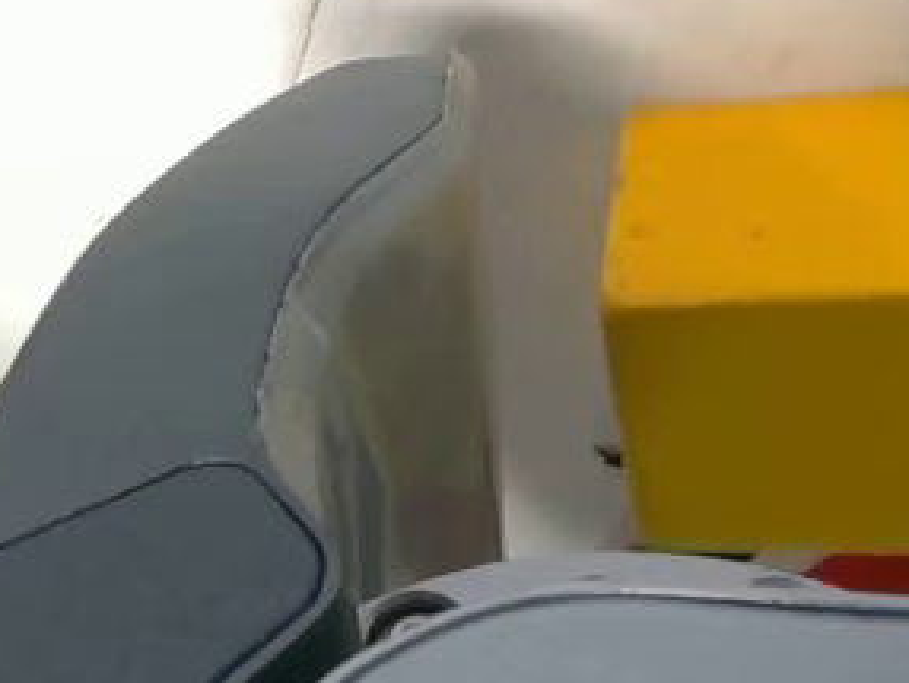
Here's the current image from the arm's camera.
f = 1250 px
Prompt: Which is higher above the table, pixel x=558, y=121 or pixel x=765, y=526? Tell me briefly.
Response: It's pixel x=765, y=526.

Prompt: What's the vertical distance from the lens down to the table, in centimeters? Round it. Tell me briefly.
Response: The camera is at 14 cm.

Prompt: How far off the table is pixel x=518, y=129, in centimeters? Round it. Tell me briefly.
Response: It's 0 cm up.

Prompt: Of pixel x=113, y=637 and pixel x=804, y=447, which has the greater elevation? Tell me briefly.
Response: Pixel x=113, y=637 is higher.

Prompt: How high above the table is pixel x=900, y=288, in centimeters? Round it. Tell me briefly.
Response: Its height is 4 cm.

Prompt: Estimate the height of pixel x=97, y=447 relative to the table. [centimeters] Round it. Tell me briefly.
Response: It's 9 cm up.

